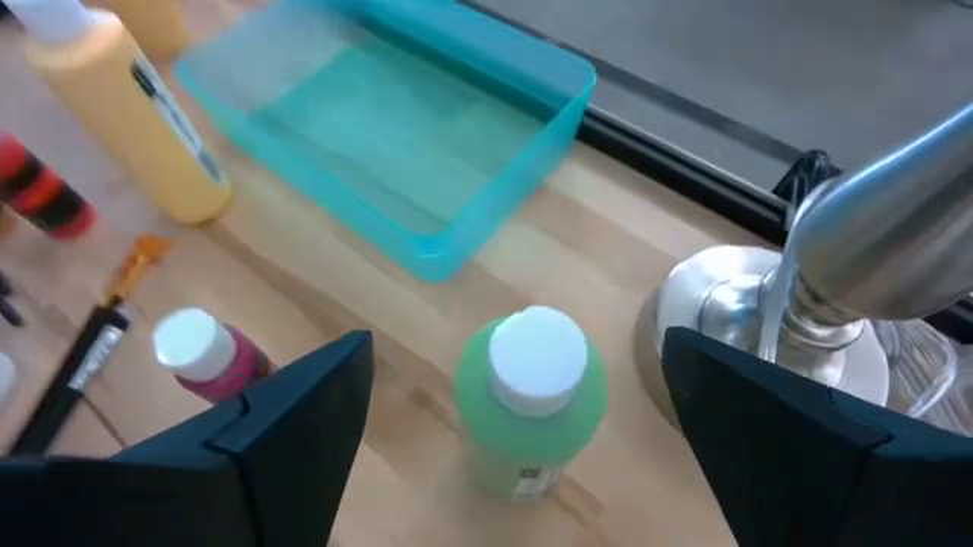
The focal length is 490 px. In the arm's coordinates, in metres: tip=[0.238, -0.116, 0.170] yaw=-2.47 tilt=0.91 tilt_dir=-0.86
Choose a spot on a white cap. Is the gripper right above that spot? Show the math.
White cap: pixel (535, 362)
Going straight down, the gripper lands at: (526, 388)
Offset right in the picture ≈ 0.003 m
Offset up in the picture ≈ 0.007 m
Picture right, in the arm's axes = (cos(yaw), sin(yaw)) = (cos(-2.47), sin(-2.47)) = (-0.783, -0.622)
Picture up, in the arm's axes = (-sin(yaw), cos(yaw)) = (0.622, -0.783)
Move = offset right · picture right + offset up · picture up = 0.003 · (-0.783, -0.622) + 0.007 · (0.622, -0.783) = (0.002, -0.007) m
New position = tip + move = (0.238, -0.116) + (0.002, -0.007) = (0.240, -0.123) m
Length of the move = √(0.002² + (-0.007)²) = 0.007 m
Lined up (within 0.02 m)? 0.007 < 0.02, so yes
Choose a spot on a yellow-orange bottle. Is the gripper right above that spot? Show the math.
Yellow-orange bottle: pixel (131, 105)
Going straight down, the gripper lands at: (526, 388)
Offset right in the picture ≈ -0.208 m
Offset up in the picture ≈ 0.176 m
Picture right, in the arm's axes = (cos(yaw), sin(yaw)) = (cos(-2.47), sin(-2.47)) = (-0.783, -0.622)
Picture up, in the arm's axes = (-sin(yaw), cos(yaw)) = (0.622, -0.783)
Move = offset right · picture right + offset up · picture up = -0.208 · (-0.783, -0.622) + 0.176 · (0.622, -0.783) = (0.272, -0.008) m
New position = tip + move = (0.238, -0.116) + (0.272, -0.008) = (0.510, -0.124) m
Length of the move = √(0.272² + (-0.008)²) = 0.272 m
Lined up (within 0.02 m)? 0.272 ≥ 0.02, so no
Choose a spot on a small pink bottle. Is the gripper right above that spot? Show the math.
Small pink bottle: pixel (206, 353)
Going straight down, the gripper lands at: (526, 388)
Offset right in the picture ≈ -0.129 m
Offset up in the picture ≈ 0.034 m
Picture right, in the arm's axes = (cos(yaw), sin(yaw)) = (cos(-2.47), sin(-2.47)) = (-0.783, -0.622)
Picture up, in the arm's axes = (-sin(yaw), cos(yaw)) = (0.622, -0.783)
Move = offset right · picture right + offset up · picture up = -0.129 · (-0.783, -0.622) + 0.034 · (0.622, -0.783) = (0.122, 0.054) m
New position = tip + move = (0.238, -0.116) + (0.122, 0.054) = (0.360, -0.062) m
Length of the move = √(0.122² + 0.054²) = 0.133 m
Lined up (within 0.02 m)? 0.133 ≥ 0.02, so no
